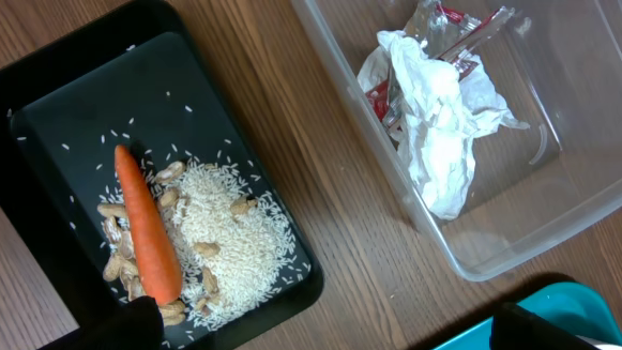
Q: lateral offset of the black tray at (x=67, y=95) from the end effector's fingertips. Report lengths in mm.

Looks like 220 mm left.

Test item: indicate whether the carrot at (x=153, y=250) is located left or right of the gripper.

That's left.

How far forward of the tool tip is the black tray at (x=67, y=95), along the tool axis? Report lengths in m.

0.226 m from the fingertips.

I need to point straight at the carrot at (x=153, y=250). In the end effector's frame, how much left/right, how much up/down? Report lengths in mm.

It's 142 mm left and 93 mm down in the gripper's frame.

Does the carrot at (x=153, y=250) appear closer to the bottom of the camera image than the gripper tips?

No.

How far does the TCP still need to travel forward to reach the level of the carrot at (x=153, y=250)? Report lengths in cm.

Approximately 16.1 cm.

